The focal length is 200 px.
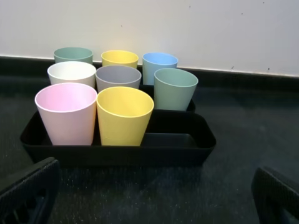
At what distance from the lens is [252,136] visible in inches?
15.23

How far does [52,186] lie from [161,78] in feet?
1.072

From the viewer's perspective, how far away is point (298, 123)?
449 millimetres

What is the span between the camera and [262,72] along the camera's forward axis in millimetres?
561

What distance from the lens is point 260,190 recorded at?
9.1 cm

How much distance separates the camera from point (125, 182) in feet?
0.882

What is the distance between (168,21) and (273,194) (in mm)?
463

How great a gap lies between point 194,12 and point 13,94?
44.3cm

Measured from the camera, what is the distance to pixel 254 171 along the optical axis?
0.311 meters

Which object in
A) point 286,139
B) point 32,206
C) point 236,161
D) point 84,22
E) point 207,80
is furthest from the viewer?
point 207,80

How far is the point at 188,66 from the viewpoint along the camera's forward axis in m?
0.539

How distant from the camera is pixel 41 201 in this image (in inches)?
3.33

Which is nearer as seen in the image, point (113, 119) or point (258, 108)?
point (113, 119)

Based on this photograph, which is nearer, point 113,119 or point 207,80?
point 113,119

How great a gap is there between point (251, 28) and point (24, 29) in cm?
53.7

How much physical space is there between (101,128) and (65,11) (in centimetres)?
32.1

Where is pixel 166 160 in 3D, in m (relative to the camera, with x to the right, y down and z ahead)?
(0.024, 0.068, 0.289)

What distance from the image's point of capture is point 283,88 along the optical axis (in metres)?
0.580

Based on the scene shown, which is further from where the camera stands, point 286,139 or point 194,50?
point 194,50

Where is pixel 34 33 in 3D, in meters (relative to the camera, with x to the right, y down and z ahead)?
(-0.266, -0.182, 0.460)

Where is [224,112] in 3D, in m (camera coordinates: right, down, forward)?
(0.167, 0.000, 0.455)

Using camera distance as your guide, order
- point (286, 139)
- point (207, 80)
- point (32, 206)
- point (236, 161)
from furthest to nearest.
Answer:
point (207, 80) > point (286, 139) > point (236, 161) > point (32, 206)

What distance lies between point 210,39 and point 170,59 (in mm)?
123
